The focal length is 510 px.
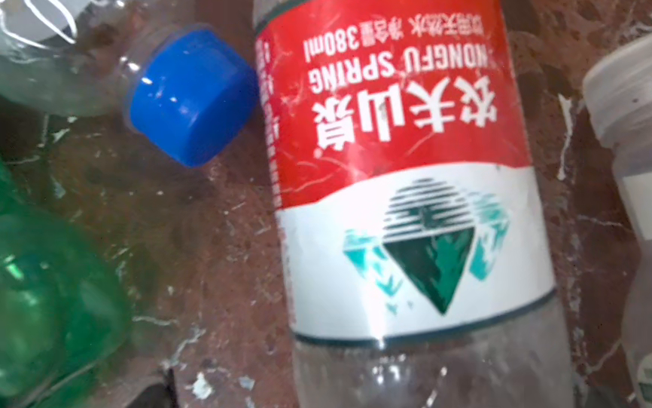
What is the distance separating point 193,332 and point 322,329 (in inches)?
2.70

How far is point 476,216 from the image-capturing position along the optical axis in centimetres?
9.6

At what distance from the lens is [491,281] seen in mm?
95

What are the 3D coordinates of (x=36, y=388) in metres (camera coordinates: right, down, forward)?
(-0.058, 0.033, 0.116)

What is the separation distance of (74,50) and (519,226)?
0.357ft

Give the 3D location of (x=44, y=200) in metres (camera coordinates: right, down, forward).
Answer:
(-0.085, -0.002, 0.166)

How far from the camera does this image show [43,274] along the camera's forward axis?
4.67 inches

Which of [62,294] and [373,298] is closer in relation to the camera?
[373,298]

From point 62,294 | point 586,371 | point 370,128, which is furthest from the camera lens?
point 586,371

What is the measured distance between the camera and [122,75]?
5.03 inches

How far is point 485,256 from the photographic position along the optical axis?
3.76 inches

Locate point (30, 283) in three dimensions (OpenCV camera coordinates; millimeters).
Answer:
(-60, 14, 114)

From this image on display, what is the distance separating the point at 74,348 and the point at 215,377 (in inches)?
1.73

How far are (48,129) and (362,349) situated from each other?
126mm

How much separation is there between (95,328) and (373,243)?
75 mm

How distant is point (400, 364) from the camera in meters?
0.097

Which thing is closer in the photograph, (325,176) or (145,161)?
(325,176)

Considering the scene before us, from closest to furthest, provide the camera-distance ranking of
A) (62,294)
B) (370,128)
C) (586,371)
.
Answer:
(370,128) → (62,294) → (586,371)

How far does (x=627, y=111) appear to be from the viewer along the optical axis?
129 mm

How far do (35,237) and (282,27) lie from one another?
0.071m

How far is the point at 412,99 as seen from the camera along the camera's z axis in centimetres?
9.4

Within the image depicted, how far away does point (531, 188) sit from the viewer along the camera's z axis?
0.343 ft

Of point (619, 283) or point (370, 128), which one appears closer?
point (370, 128)
